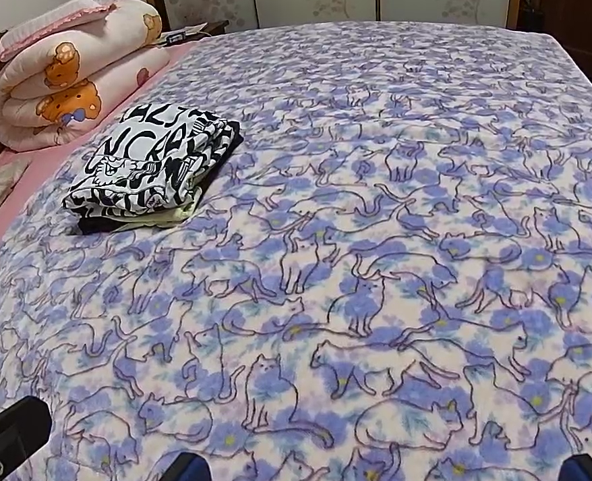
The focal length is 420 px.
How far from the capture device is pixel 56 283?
662 millimetres

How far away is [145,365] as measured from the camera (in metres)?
0.497

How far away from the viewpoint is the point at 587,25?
76.47 inches

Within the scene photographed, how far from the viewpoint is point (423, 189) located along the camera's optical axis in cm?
64.1

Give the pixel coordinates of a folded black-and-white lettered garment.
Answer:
(154, 168)

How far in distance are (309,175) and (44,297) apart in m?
0.521

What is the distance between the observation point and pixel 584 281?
452 mm

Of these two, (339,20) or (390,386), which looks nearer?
(390,386)

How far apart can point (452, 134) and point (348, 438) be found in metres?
0.608

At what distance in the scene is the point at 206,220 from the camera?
26.74 inches

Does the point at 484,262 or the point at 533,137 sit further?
the point at 533,137

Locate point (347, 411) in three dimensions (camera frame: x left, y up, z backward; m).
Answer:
(-0.050, -0.176, -0.399)

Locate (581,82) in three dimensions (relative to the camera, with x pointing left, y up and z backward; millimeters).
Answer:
(-742, 495, -895)

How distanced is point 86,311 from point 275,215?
0.337m

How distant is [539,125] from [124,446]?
0.922 m

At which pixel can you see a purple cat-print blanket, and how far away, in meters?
(383, 290), 0.510 meters

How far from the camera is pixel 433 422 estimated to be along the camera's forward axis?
37.1cm

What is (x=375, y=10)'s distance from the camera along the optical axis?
6.594ft

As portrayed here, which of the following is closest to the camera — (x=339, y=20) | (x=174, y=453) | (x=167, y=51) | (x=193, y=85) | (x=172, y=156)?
(x=174, y=453)
